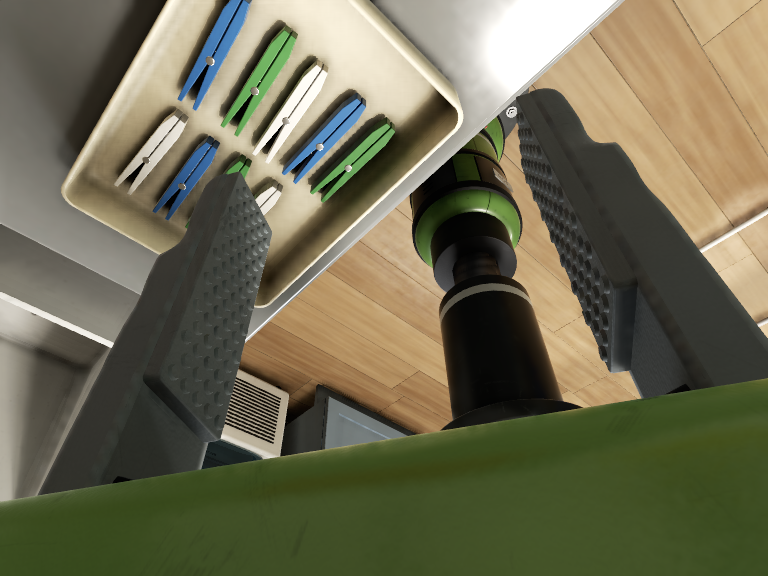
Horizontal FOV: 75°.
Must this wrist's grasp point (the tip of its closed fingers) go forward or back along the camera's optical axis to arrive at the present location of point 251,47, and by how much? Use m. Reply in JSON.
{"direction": "forward", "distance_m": 0.157}

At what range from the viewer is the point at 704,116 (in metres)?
1.222

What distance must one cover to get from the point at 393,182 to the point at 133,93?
0.171 m

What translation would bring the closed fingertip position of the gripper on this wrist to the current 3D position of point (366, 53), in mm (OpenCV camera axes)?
(-10, -105, 160)

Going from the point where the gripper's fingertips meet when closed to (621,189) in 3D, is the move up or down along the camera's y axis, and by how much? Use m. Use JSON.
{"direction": "down", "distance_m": 0.019}

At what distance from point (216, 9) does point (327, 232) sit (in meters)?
0.156

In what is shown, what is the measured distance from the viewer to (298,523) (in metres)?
0.046

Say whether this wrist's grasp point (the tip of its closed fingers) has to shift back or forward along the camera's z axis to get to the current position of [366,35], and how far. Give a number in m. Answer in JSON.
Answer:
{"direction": "forward", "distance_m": 0.154}

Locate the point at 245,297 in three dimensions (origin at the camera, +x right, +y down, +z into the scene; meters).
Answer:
(-0.034, 0.002, 0.123)

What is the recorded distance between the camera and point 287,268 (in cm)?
40.3

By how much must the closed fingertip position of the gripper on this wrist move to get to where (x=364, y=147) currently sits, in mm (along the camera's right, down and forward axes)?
(-12, -57, 190)

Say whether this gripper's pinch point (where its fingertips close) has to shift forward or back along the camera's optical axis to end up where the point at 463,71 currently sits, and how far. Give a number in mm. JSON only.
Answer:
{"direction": "forward", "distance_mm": 171}

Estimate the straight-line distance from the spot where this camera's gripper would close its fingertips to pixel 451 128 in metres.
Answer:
0.177

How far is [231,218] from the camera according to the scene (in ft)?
0.412

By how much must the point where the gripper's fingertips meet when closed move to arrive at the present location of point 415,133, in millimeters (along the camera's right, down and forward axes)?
(21, -67, 194)

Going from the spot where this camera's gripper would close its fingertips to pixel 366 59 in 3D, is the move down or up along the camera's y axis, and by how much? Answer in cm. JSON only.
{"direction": "up", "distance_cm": 10.2}

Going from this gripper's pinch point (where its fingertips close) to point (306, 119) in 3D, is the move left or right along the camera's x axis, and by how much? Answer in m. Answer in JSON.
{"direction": "left", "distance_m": 0.050}

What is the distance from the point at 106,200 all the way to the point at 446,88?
0.804ft

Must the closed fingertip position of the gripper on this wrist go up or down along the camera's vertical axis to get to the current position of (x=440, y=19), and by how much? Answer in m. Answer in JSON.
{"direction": "up", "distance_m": 0.120}

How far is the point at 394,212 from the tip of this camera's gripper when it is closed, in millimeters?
1268
